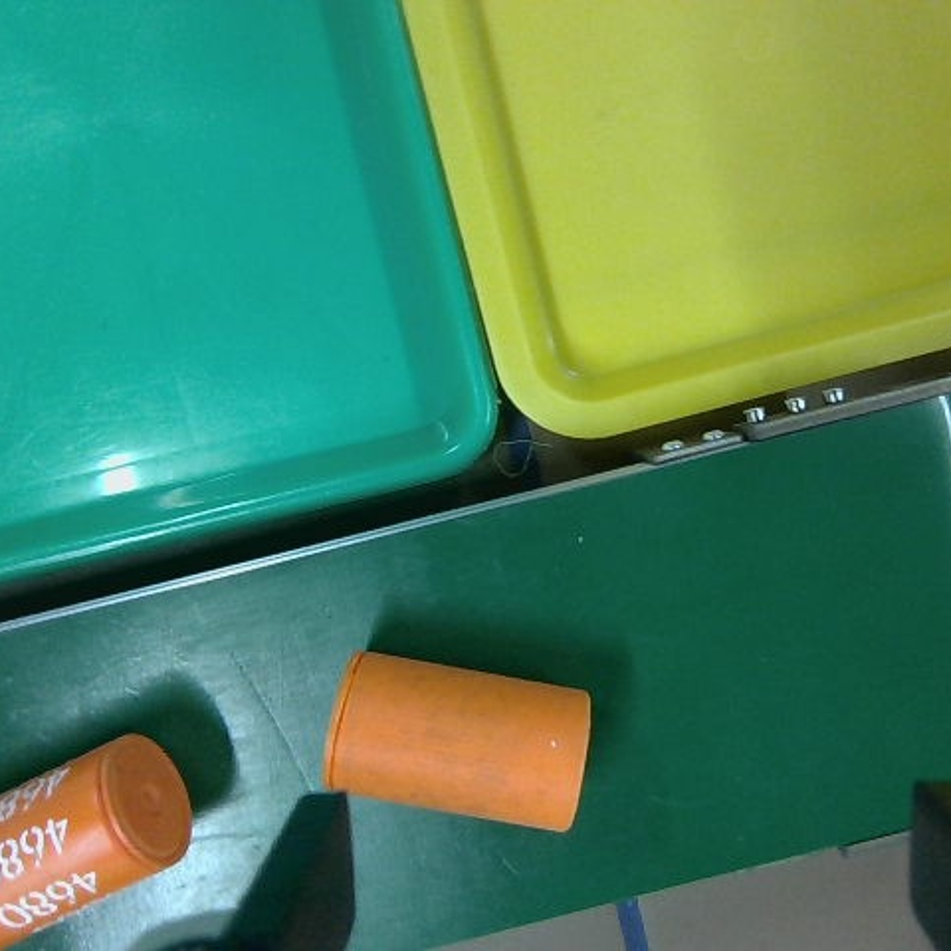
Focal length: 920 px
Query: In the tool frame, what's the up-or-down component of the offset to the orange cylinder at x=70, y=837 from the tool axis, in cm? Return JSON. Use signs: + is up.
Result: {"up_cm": -7.0}
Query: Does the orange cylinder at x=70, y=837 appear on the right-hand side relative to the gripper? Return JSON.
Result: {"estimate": false}
